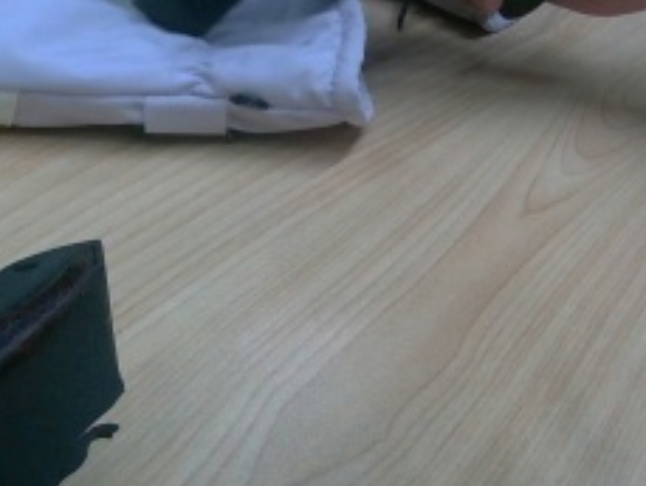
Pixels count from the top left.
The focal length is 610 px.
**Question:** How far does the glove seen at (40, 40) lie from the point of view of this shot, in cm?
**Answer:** Around 20.2 cm

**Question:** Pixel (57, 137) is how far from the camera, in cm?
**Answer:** Around 21.8 cm

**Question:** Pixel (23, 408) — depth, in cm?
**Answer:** Around 6.9 cm

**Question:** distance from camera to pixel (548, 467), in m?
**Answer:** Around 0.133 m

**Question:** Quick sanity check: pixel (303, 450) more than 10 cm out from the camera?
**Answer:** Yep

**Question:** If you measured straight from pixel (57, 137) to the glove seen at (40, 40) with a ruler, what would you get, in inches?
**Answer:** Around 1.3 in

